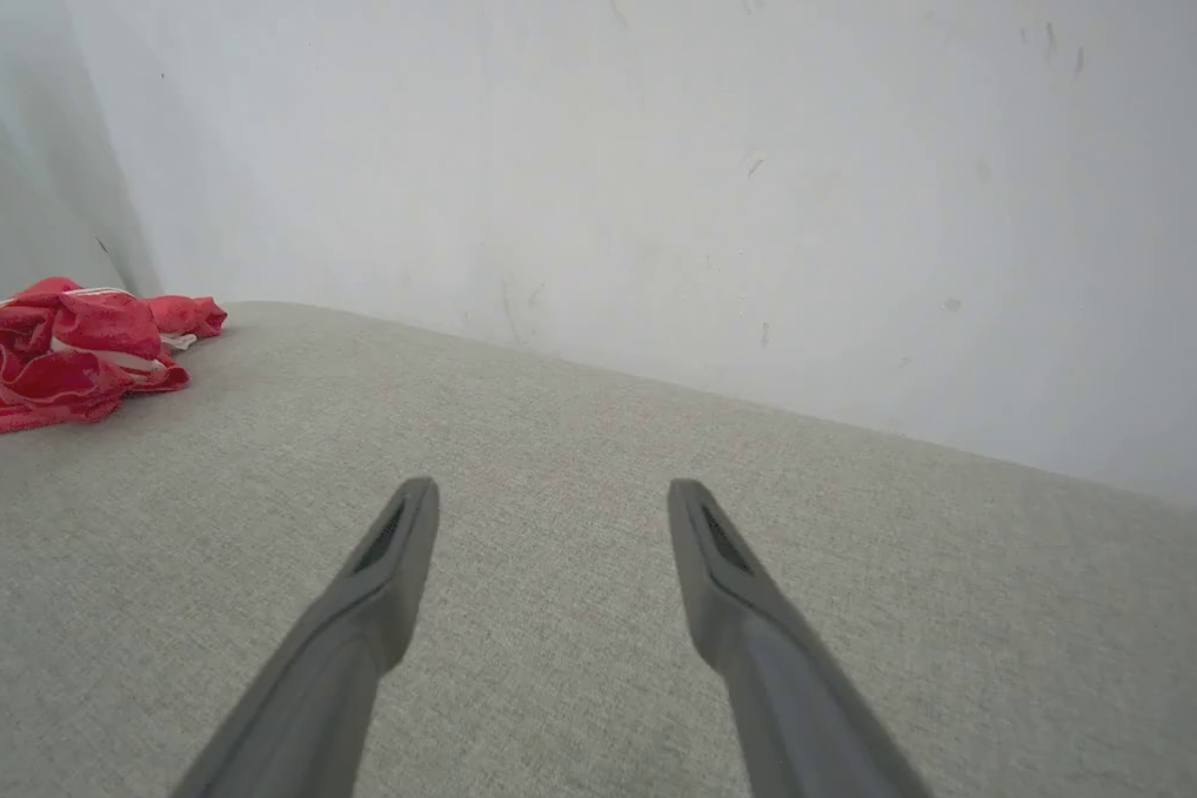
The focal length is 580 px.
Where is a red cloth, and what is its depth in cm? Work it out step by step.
Pixel: (49, 354)
Edge pixels: (10, 299), (27, 428)
Apparent span = sqrt((27 - 10)**2 + (428 - 299)**2) = 130 px
Physical span ~ 7.3 cm
Depth = focal length * physical span / apparent span = 580 * 7.3 / 130 = 32.6 cm
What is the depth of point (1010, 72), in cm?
33.0
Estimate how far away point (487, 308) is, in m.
0.627
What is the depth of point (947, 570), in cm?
20.3
